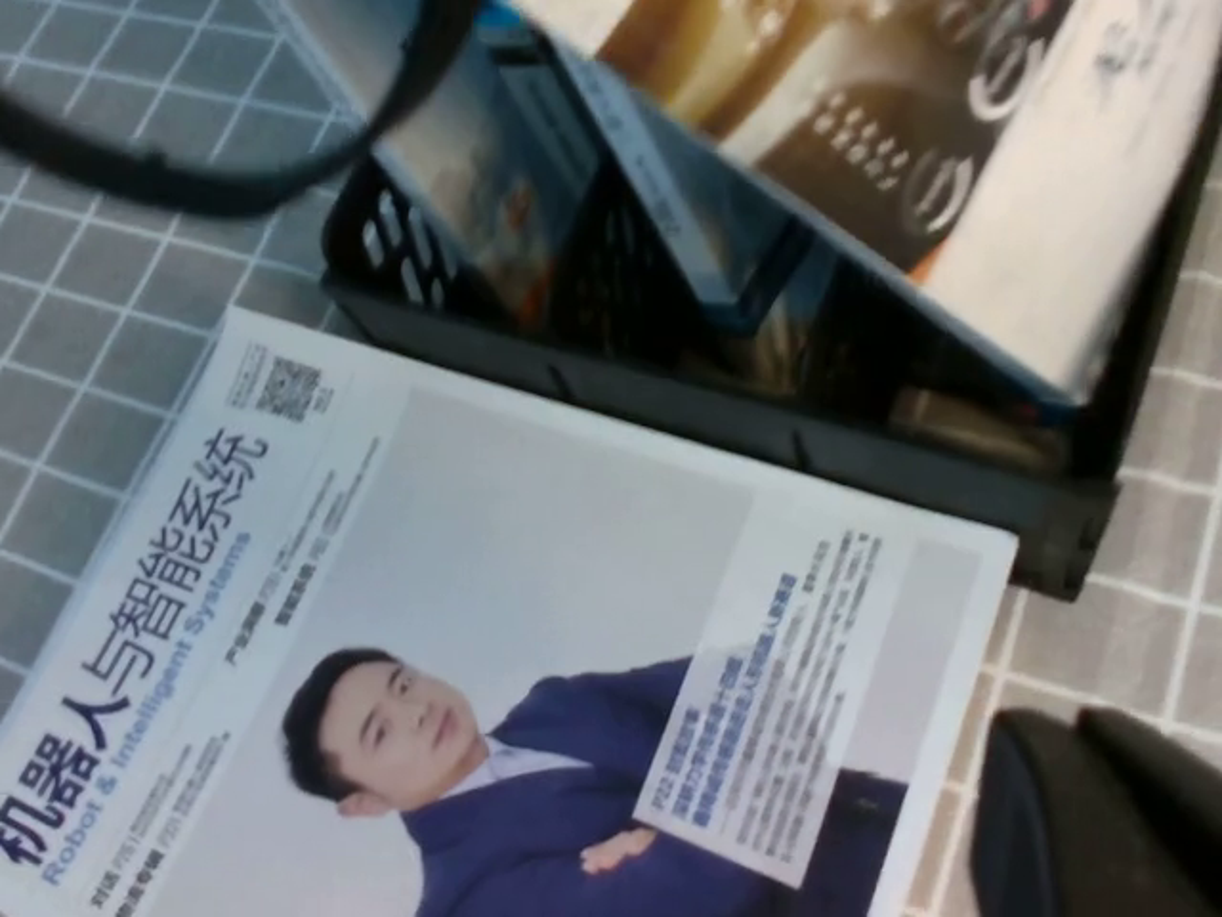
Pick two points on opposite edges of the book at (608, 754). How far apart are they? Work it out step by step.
Actual size ≈ 29.5 cm
Edges: (73, 597), (920, 846)
Apparent size = sqrt((920 - 73)^2 + (846 - 597)^2) = 883 px
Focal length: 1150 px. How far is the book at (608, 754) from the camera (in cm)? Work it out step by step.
Depth = focal length * actual size / apparent size = 1150 * 29.5 / 883 = 38.4 cm
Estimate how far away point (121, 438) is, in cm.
47.9
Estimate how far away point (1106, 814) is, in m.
0.092
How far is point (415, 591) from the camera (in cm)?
38.1
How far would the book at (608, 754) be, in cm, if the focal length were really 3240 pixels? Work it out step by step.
Depth = focal length * actual size / apparent size = 3240 * 29.5 / 883 = 108.2 cm
